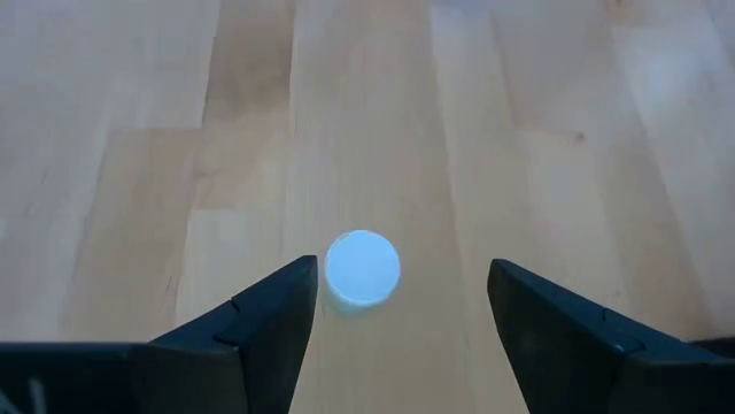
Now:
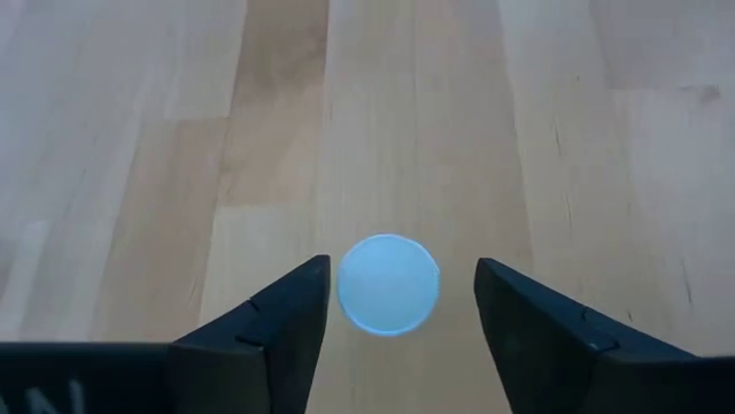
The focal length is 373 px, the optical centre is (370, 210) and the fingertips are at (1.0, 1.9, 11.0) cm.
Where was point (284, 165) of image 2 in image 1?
[255, 173]
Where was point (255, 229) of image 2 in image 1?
[229, 230]
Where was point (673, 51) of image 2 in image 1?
[557, 103]
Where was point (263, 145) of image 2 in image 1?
[235, 155]
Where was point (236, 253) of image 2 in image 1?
[210, 252]
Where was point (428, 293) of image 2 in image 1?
[390, 283]
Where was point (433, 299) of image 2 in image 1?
[392, 288]
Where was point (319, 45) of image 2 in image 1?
[285, 71]
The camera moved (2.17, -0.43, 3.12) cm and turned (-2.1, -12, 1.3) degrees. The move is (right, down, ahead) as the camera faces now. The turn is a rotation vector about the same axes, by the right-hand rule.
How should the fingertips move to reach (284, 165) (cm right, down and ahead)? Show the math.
In image 1: (255, 173)
Lens distortion: small
Corrected for the turn = (255, 173) rotated by (2.1, 12, -1.3) degrees = (335, 163)
Disparity in x = 335 - 284 = 51 px
Pixels from centre = 335 - 370 = -35 px
Depth = (focal length * move right - pixels from centre * move ahead) / disparity = (373 * 2.17 - (-35) * 3.12) / 51 = (809.41 - (-109.2)) / 51 = 918.61 / 51 = 18.0 cm
Right of the camera = (x - centre x) * depth / focal length = (284 - 370) * 18.0 / 373 = -4.2 cm
Down from the camera = (y - centre y) * depth / focal length = (165 - 210) * 18.0 / 373 = -2.2 cm
From the fingertips = (right, down, depth) - fingertips = (-4.2, -2.2, 18.0) - (1.0, 1.9, 11.0) = (-5.2, -4.1, 7.0) cm
Between the fingers? no
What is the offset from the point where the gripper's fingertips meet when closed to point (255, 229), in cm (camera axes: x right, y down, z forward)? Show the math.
In image 1: (229, 230)
Lens distortion: small
Corrected for the turn = (229, 230) rotated by (2.1, 12, -1.3) degrees = (313, 218)
Disparity in x = 313 - 255 = 58 px
Pixels from centre = 313 - 370 = -57 px
Depth = (focal length * move right - pixels from centre * move ahead) / disparity = (373 * 2.17 - (-57) * 3.12) / 58 = (809.41 - (-177.84)) / 58 = 987.25 / 58 = 17.0 cm
Right of the camera = (x - centre x) * depth / focal length = (255 - 370) * 17.0 / 373 = -5.2 cm
Down from the camera = (y - centre y) * depth / focal length = (229 - 210) * 17.0 / 373 = 0.9 cm
From the fingertips = (right, down, depth) - fingertips = (-5.2, 0.9, 17.0) - (1.0, 1.9, 11.0) = (-6.2, -1.0, 6.0) cm
Between the fingers? no
